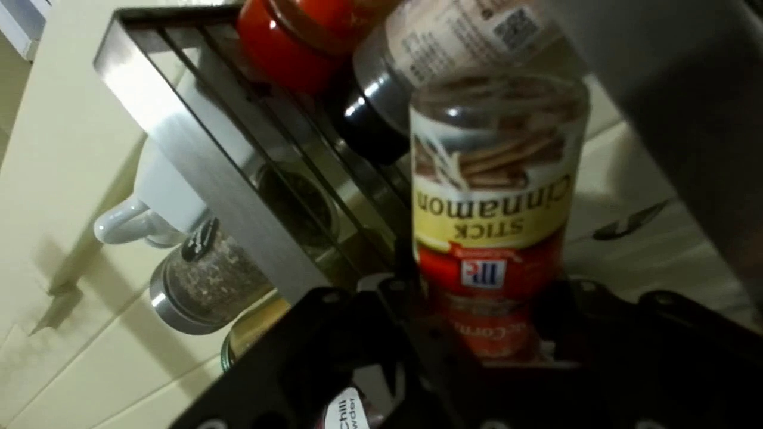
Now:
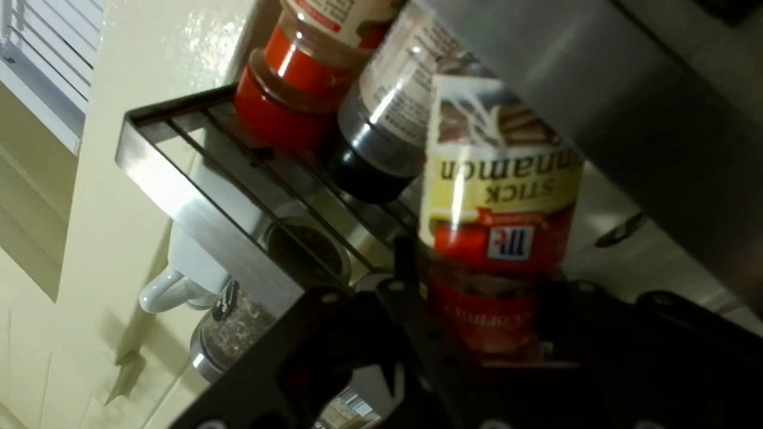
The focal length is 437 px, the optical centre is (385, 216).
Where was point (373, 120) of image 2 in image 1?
[396, 69]
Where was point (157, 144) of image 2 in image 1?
[148, 53]
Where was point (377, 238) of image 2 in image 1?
[366, 197]
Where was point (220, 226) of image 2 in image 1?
[208, 155]
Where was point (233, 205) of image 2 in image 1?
[223, 137]
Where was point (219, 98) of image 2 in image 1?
[218, 17]
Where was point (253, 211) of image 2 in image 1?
[245, 147]
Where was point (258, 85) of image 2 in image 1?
[269, 8]
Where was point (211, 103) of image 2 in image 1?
[208, 21]
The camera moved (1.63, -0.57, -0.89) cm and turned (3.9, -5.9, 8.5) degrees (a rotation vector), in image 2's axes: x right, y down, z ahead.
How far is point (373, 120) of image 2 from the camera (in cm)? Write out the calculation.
Same point in image 1: (396, 69)
Lens distortion: small
With the camera's turn undone = (396, 69) rotated by (-3.9, 5.9, -8.5) degrees = (421, 97)
Parallax in x = 421 - 373 = 48 px
Pixels from centre = 421 - 385 = 36 px
Depth = (focal length * move right - pixels from centre * move ahead) / parallax = (437 * 1.63 - 36 * (-0.89)) / 48 = (712.31 - (-32.04)) / 48 = 744.35 / 48 = 15.5 cm
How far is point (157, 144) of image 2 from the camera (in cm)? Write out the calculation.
Same point in image 1: (148, 53)
Lens distortion: small
With the camera's turn undone = (148, 53) rotated by (-3.9, 5.9, -8.5) degrees = (190, 124)
Parallax in x = 190 - 157 = 33 px
Pixels from centre = 190 - 385 = -195 px
Depth = (focal length * move right - pixels from centre * move ahead) / parallax = (437 * 1.63 - (-195) * (-0.89)) / 33 = (712.31 - 173.55) / 33 = 538.76 / 33 = 16.3 cm
